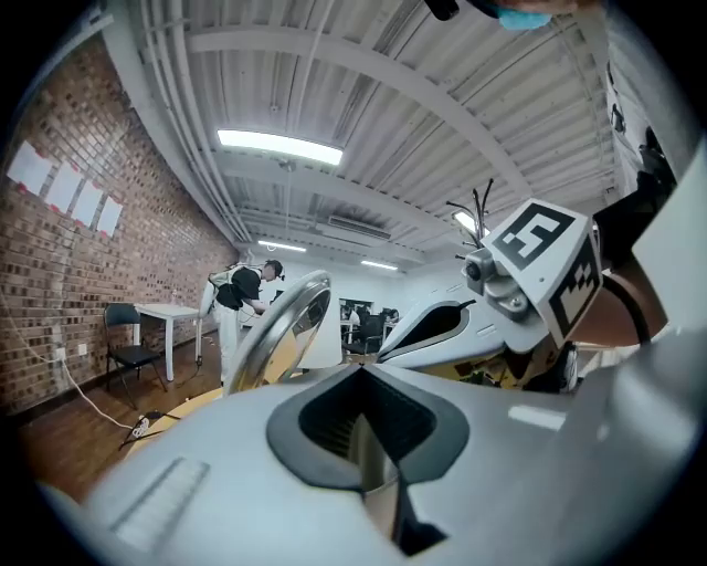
The depth of point (x=227, y=346) is 1.39 m.
The straight-line distance between the lid seen at (x=278, y=331) and point (x=227, y=346) is 1.92 m.
The estimated depth of the lid seen at (x=278, y=331) from the camera is 0.09 m.
Point (x=467, y=238) appears at a camera distance of 3.34 m.
In camera coordinates, point (x=368, y=275) has a depth of 5.08 m.
The image puts point (x=217, y=293) at a depth of 1.47 m.
Seen from the camera, point (x=218, y=343) lies at a depth of 2.73 m.
